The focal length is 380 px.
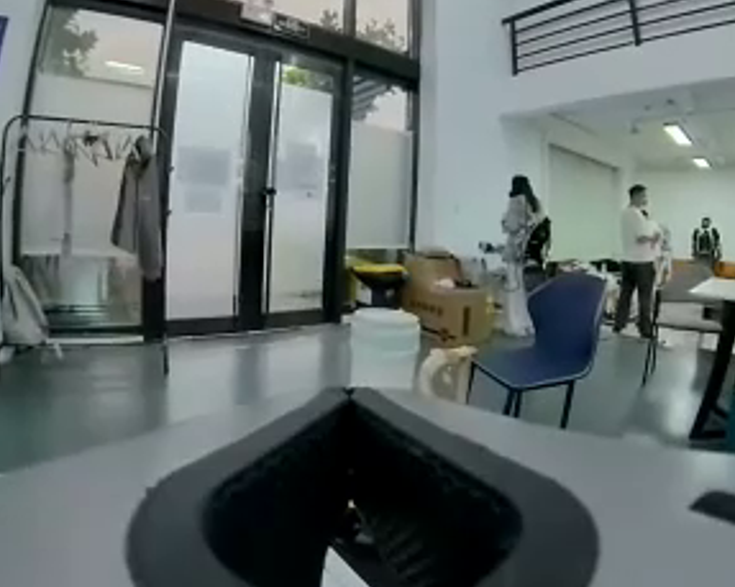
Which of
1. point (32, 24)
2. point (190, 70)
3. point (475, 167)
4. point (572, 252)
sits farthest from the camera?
point (572, 252)

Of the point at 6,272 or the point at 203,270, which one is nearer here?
the point at 6,272

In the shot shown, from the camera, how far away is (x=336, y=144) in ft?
10.629

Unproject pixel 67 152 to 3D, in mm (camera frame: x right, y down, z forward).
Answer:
(-1888, -800, 1927)

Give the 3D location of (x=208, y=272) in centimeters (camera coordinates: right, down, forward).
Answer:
(-120.9, -12.7, 284.2)

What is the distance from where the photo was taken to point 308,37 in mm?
2796

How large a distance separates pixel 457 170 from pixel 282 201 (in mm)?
1830

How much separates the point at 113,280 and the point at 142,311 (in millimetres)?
297

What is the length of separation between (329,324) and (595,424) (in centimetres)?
226.5

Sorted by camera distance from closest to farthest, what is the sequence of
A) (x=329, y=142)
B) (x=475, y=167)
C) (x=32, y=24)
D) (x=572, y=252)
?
(x=32, y=24)
(x=329, y=142)
(x=475, y=167)
(x=572, y=252)

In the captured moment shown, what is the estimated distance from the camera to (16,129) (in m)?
1.690

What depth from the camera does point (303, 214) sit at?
3.223 metres

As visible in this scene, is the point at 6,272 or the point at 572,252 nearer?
the point at 6,272

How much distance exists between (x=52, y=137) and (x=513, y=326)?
3.827 meters

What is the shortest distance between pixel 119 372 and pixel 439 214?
9.816 feet

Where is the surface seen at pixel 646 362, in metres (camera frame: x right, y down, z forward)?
(1.957, 0.565, 2.497)

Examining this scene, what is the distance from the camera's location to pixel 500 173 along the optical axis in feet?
13.640

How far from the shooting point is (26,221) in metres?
1.955

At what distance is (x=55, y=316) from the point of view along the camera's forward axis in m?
2.251

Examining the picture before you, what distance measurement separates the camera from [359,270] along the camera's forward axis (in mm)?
3530

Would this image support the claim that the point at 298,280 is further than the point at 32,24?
Yes

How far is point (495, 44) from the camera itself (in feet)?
12.469

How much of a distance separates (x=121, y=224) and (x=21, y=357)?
1.079 metres
